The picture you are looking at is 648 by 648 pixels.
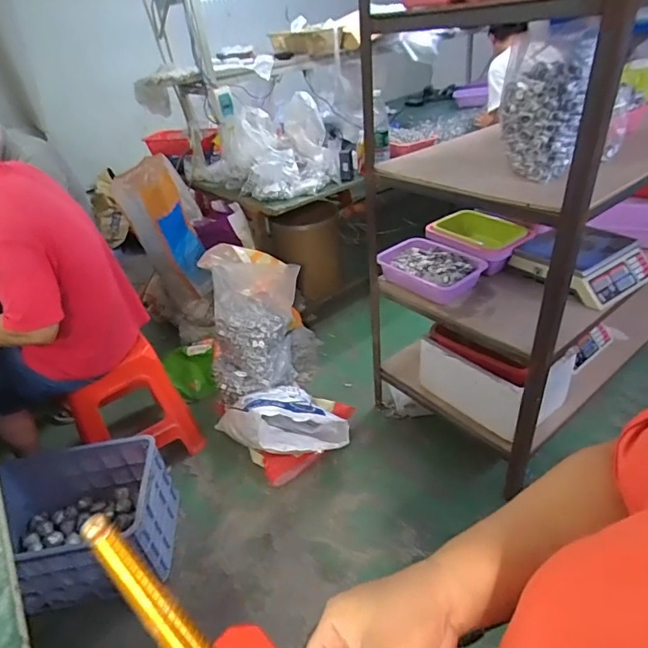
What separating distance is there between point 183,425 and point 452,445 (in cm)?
95.0

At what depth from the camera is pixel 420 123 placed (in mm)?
2226

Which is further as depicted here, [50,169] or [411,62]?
[411,62]

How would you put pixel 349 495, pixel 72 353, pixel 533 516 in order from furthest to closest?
pixel 349 495 → pixel 72 353 → pixel 533 516

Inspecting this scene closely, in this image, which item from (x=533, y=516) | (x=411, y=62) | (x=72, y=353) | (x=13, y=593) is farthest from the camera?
(x=411, y=62)

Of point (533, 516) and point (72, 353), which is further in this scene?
point (72, 353)

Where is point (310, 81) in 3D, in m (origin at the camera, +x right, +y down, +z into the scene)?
(-0.065, -1.191, 2.216)

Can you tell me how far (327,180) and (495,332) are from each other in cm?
104.2

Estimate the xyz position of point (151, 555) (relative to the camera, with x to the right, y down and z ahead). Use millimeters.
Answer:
(-480, 643, 1282)

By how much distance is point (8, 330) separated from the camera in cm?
108.6

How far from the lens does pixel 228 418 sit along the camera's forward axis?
1.740 m

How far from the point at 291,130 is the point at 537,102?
4.275ft

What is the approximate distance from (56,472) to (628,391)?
1.997 meters

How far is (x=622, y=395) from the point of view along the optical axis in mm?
1670

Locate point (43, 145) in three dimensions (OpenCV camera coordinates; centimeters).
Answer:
(-109.0, -69.4, 175.1)

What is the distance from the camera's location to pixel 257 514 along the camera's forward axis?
148.2 centimetres

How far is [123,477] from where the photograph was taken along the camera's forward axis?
1541mm

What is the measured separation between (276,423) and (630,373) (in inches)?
51.02

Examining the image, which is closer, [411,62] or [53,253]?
[53,253]

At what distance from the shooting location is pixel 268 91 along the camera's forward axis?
2156 mm

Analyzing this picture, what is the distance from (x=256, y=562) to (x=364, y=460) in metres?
0.470

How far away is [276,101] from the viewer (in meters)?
2.270

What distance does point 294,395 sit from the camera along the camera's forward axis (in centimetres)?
173.9
